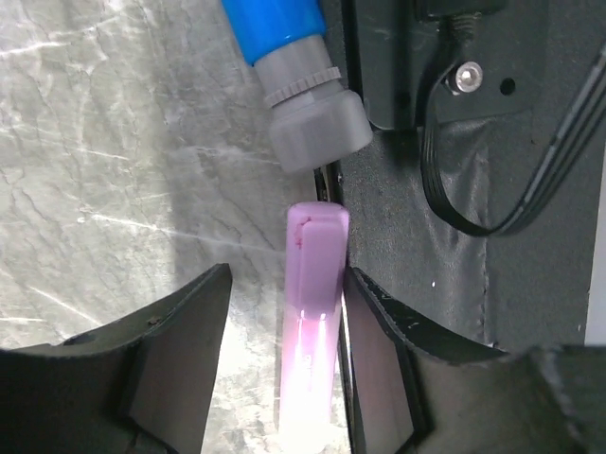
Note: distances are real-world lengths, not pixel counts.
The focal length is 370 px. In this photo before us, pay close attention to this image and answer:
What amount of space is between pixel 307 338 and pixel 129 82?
116 millimetres

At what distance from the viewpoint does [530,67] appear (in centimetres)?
13.4

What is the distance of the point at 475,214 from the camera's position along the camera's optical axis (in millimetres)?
156

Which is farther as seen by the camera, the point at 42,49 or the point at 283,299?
the point at 283,299

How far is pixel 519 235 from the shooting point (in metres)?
0.161

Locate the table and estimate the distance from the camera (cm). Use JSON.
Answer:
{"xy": [114, 142], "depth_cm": 13.4}

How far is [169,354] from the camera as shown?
0.081 meters

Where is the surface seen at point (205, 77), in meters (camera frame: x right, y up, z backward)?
(-0.034, 0.054, -0.131)

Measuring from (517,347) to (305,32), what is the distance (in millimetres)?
170

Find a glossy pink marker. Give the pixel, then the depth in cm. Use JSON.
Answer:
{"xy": [312, 326], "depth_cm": 14.6}

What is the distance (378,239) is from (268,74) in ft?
0.259

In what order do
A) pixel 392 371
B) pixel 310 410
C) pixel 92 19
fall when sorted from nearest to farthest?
pixel 392 371, pixel 92 19, pixel 310 410

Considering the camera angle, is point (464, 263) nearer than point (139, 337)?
No

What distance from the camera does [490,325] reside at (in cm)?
17.4

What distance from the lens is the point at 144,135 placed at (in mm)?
134

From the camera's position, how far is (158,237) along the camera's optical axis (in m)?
0.146

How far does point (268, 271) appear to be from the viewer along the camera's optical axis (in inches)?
6.12

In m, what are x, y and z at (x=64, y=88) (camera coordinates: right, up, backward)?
(-0.082, 0.049, -0.127)

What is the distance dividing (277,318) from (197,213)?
0.057 metres
